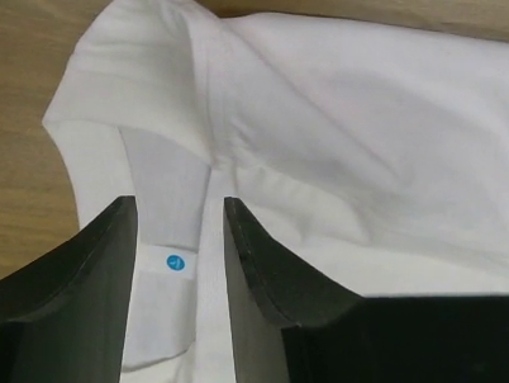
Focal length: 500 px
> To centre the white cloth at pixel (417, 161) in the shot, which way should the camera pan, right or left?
right
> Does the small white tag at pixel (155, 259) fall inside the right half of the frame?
no
